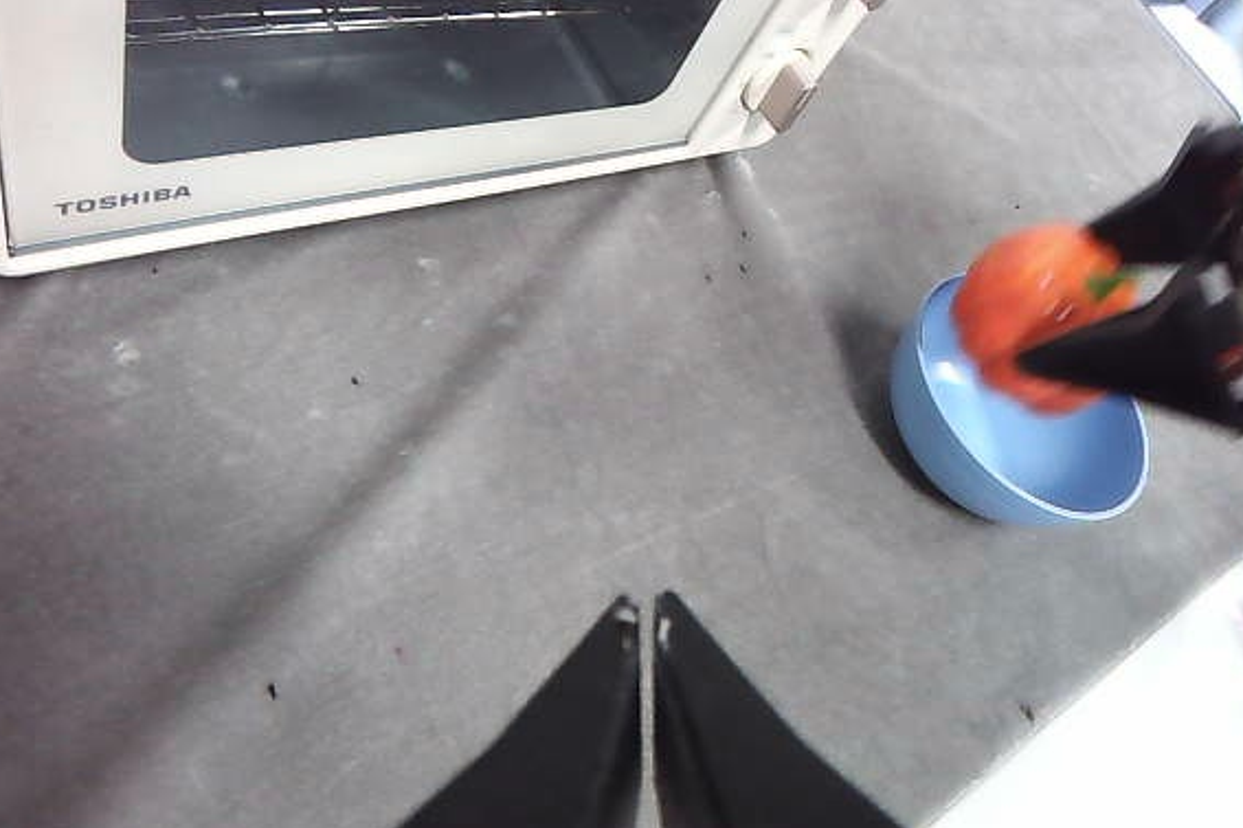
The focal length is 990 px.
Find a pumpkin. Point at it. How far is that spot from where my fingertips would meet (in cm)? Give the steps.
Where the fingertips would meet: at (648, 587), depth ~ 13.3 cm
Pumpkin: at (1044, 280), depth ~ 41.1 cm
Ahead = object depth - fingertip depth = 41.1 - 13.3 = 27.8 cm
Right of the fingertips ~ 16.2 cm
Down from the fingertips ~ -7.0 cm
Total distance = sqrt(ahead**2 + right**2 + down**2) = sqrt(27.8**2 + 16.2**2 + (-7.0)**2) = 32.9 cm
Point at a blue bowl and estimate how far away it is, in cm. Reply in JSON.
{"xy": [1079, 466], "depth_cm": 49.6}
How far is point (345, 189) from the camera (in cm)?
39.1
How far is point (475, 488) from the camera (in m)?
0.385
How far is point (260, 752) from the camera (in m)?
0.309
